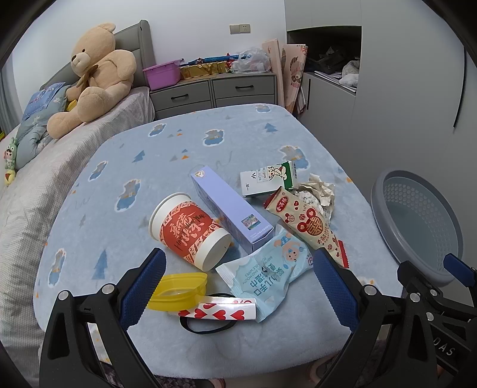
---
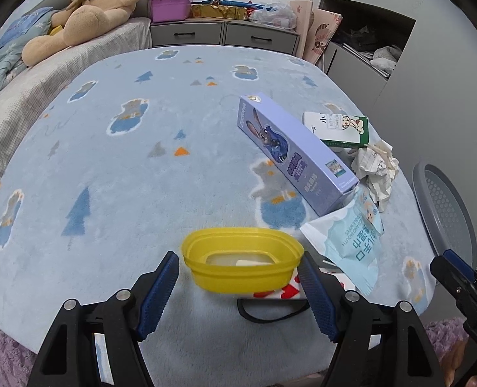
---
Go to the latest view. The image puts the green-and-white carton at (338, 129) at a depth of 20.1 centimetres.
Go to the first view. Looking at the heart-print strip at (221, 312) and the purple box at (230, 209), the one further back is the purple box.
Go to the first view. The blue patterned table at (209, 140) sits 42.0 centimetres from the camera.
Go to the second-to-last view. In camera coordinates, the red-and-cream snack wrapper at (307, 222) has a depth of 18.9 centimetres.
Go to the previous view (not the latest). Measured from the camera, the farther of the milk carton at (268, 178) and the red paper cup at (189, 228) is the milk carton.
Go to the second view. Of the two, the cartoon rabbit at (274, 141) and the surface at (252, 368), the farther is the cartoon rabbit at (274, 141).
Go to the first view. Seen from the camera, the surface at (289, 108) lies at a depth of 127.2 centimetres.
